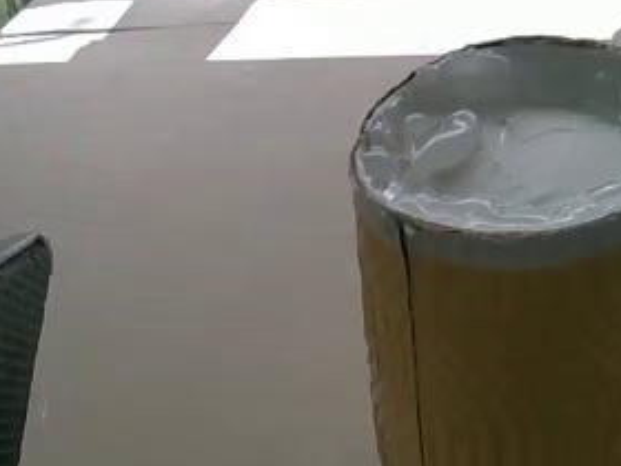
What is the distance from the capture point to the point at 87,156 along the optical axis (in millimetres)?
343

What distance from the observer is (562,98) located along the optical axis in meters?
0.14

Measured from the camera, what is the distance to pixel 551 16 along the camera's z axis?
343mm

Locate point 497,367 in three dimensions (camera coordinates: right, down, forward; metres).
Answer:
(0.027, 0.020, 0.130)

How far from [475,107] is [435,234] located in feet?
0.09

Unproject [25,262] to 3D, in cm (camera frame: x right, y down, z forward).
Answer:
(-3.2, 0.3, 9.6)

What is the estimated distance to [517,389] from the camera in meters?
0.13

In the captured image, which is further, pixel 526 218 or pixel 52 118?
pixel 52 118

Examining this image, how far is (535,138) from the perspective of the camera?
13.2cm

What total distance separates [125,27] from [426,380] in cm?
35.1

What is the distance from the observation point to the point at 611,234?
0.12 metres

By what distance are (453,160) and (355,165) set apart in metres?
0.01

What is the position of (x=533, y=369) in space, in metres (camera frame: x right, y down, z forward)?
(0.032, 0.020, 0.128)

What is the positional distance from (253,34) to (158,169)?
109mm

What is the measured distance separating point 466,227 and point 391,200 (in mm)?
12

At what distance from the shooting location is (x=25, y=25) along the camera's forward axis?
47.4 cm

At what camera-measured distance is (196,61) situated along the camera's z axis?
15.44 inches

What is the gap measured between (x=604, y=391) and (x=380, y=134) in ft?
0.17

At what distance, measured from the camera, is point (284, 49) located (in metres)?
0.38
